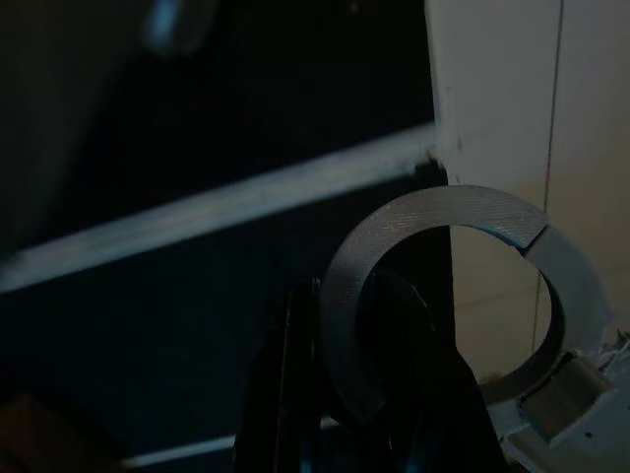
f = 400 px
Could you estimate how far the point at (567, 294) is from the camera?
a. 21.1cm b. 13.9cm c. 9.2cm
c. 9.2cm
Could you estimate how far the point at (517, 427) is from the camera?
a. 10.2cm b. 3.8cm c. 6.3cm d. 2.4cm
a. 10.2cm
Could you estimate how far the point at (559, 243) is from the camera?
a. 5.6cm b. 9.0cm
b. 9.0cm
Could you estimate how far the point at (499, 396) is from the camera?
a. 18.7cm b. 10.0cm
b. 10.0cm
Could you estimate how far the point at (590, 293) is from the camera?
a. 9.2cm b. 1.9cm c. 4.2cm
a. 9.2cm
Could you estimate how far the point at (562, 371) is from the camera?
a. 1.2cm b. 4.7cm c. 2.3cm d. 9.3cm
d. 9.3cm
